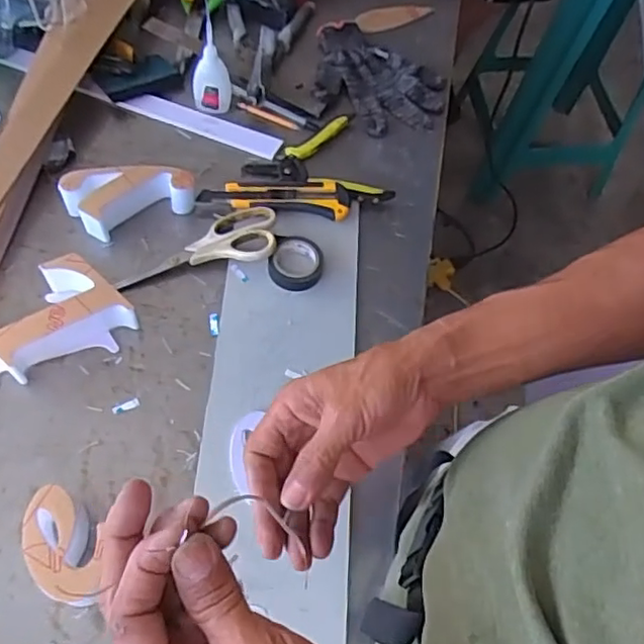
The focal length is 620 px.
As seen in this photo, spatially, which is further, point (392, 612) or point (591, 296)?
point (591, 296)

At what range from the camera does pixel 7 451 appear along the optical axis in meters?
0.541

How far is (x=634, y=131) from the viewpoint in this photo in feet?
5.782

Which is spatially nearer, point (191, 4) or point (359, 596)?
point (359, 596)

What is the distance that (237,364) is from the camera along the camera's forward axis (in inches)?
23.49

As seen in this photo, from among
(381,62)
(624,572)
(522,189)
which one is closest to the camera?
(624,572)

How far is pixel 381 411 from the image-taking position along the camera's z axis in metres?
0.363

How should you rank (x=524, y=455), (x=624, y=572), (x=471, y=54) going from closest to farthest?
(x=624, y=572) → (x=524, y=455) → (x=471, y=54)

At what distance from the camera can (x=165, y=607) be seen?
0.274 metres

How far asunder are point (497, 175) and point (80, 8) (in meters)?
1.142

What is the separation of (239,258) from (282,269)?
4.8 cm

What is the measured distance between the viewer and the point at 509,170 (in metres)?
1.650

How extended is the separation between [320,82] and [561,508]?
64.4 cm

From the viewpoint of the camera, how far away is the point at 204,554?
25.6 cm

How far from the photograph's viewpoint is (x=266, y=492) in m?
0.371

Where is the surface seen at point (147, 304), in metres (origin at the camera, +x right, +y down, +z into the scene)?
(-0.181, -0.017, 0.632)

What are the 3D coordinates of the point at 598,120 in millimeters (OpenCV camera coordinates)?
(843, -613, 2013)

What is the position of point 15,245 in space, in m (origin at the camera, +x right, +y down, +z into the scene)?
(-0.331, -0.082, 0.653)

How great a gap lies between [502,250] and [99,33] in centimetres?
118.5

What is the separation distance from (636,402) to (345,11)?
752 mm

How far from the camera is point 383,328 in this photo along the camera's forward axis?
64.7 centimetres

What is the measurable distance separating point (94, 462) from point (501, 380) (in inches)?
14.30

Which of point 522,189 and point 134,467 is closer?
point 134,467
